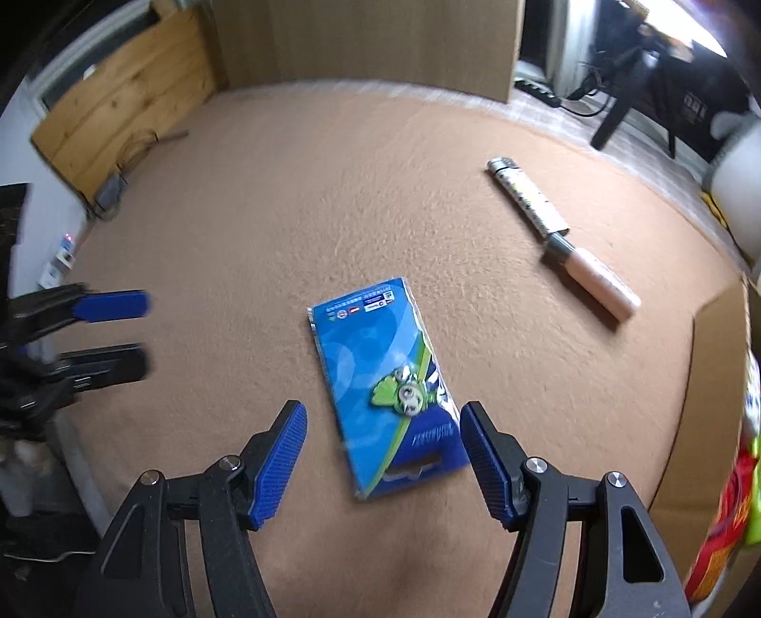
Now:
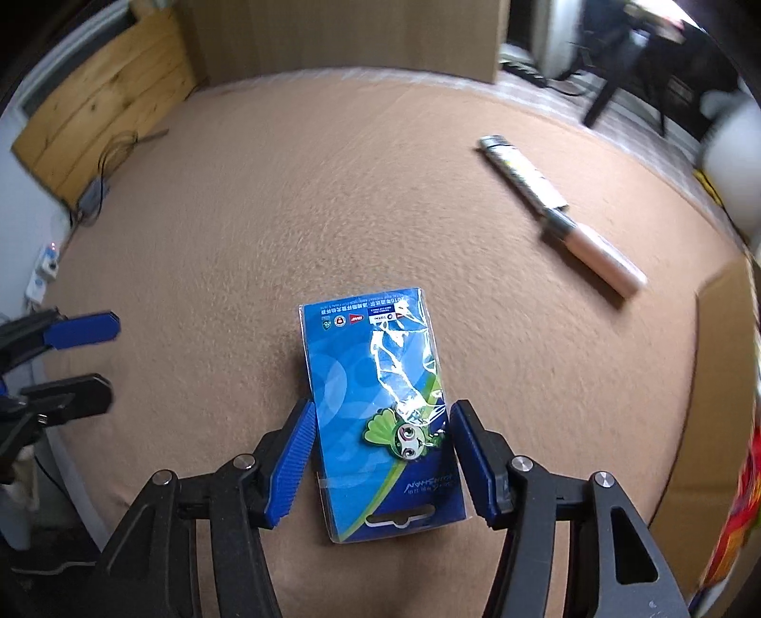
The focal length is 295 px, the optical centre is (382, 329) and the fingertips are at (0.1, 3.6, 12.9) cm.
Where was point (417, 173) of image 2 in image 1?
[428, 193]
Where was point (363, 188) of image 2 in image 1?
[376, 205]
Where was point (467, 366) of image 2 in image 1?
[464, 379]
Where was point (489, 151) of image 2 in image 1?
[497, 174]
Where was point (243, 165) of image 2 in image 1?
[260, 170]
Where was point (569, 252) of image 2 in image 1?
[568, 275]
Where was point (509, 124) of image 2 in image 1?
[518, 145]
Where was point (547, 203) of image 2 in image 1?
[549, 227]
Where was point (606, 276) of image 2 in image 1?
[602, 299]
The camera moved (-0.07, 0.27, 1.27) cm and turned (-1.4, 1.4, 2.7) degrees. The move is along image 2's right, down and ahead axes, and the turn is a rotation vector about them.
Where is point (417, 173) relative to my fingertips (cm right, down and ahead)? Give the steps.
Same point in image 1: (428, 193)
Lens distortion: too large to triangulate
Depth by eye ≈ 18.3 cm
Right of the camera ≈ 2.5 cm
Down from the camera ≈ -10.9 cm
Offset = (right, down, depth) - fingertips = (2.5, -10.9, 18.3) - (0.1, 3.6, 12.9) = (2.4, -14.5, 5.4) cm
If I closed now, would that point be between the fingertips? no
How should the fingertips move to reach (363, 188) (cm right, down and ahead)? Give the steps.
Same point in image 1: (376, 205)
Lens distortion: small
Without the rotation = (376, 205) rotated by (1.4, -1.4, -2.7) degrees = (363, 197)
Disparity in y = 197 - 188 = 9 px, too small to triangulate
Depth by eye ≈ 18.4 cm
Right of the camera ≈ -1.3 cm
Down from the camera ≈ -9.7 cm
Offset = (right, down, depth) - fingertips = (-1.3, -9.7, 18.4) - (0.1, 3.6, 12.9) = (-1.4, -13.3, 5.5) cm
If I closed now, would that point be between the fingertips? no
